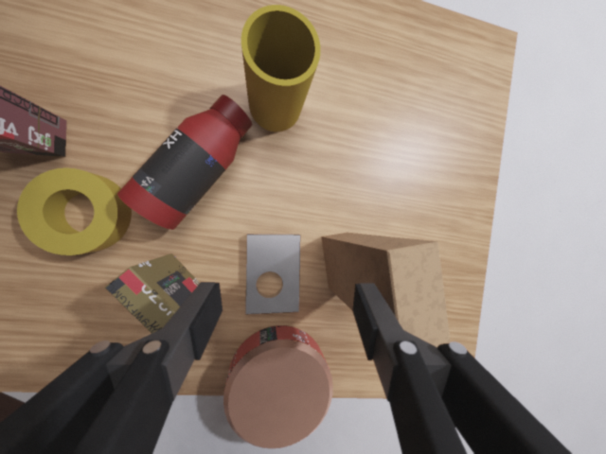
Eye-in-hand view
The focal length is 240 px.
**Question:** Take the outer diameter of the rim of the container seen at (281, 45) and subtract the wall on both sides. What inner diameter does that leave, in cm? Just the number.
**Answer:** 4.0

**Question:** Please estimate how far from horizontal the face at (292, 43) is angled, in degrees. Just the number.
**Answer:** 90

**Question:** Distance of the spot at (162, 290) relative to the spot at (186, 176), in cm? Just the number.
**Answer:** 7.6

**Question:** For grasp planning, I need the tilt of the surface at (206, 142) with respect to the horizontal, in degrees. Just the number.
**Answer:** 17

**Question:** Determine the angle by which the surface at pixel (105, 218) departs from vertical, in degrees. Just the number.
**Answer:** 90

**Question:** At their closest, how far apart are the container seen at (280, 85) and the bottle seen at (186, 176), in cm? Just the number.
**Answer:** 1.0

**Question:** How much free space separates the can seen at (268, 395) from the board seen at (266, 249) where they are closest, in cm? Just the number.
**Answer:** 1.3

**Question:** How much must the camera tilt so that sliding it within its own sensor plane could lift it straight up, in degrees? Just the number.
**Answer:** 80

